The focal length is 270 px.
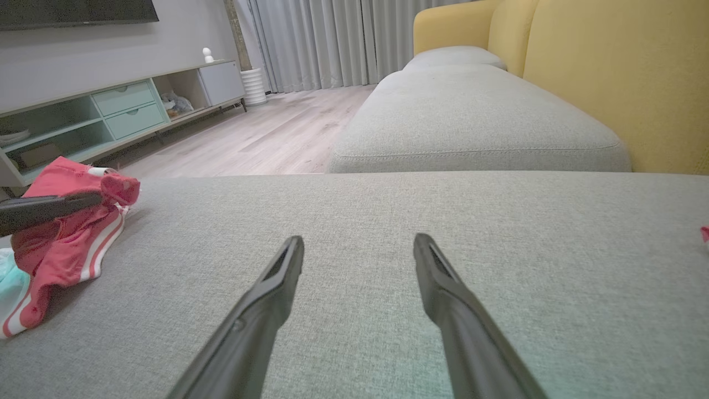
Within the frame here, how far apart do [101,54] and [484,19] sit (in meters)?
2.839

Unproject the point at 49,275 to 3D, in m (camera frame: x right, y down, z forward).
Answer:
(-0.232, 0.041, 0.196)

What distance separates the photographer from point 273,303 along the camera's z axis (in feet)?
0.249

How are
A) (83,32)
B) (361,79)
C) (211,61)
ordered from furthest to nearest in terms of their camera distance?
(361,79) > (211,61) > (83,32)

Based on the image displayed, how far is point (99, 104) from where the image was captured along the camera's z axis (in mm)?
1585

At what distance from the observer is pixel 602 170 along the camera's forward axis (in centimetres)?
44.0

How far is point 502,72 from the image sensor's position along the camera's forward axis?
0.953 m

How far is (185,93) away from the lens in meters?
2.366

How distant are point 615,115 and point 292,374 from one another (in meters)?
0.734

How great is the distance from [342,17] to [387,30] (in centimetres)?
52.9

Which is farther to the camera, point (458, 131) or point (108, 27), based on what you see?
point (108, 27)

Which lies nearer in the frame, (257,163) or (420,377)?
(420,377)

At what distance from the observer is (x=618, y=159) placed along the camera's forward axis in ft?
1.455

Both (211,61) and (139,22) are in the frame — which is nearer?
(139,22)

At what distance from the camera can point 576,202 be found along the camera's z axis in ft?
0.780

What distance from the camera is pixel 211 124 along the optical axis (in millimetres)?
2501

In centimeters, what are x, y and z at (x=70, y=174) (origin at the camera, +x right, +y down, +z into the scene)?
(-31.4, -5.2, 28.8)

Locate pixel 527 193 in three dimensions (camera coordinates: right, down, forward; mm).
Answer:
(166, -27, 260)

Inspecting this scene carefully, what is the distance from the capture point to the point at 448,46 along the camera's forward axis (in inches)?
89.26

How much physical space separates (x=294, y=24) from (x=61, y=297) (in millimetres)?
3845

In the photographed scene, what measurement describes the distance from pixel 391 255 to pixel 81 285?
258mm

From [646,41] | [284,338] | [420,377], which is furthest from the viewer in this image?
[646,41]

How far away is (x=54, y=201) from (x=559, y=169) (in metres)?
0.649
